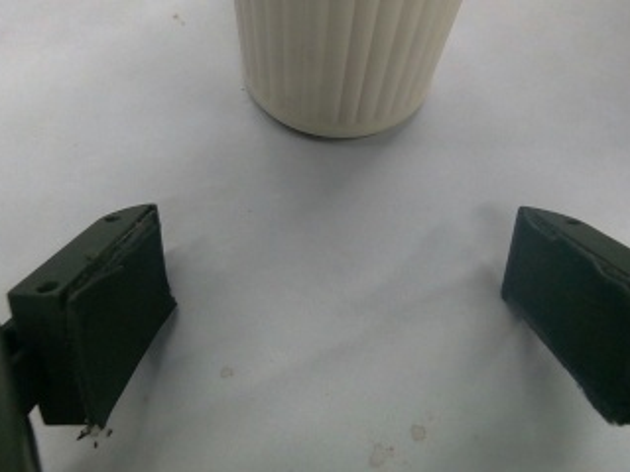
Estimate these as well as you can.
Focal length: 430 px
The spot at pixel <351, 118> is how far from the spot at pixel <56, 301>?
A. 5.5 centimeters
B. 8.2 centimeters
B. 8.2 centimeters
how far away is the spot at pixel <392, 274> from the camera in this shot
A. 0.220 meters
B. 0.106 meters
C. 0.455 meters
B. 0.106 meters
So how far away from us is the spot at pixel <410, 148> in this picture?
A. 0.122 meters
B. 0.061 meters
A. 0.122 meters
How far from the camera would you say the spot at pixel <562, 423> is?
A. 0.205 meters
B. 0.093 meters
B. 0.093 meters
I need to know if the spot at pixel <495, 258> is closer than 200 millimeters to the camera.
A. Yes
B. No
A. Yes
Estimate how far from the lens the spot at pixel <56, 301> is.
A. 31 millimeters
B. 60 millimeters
B. 60 millimeters
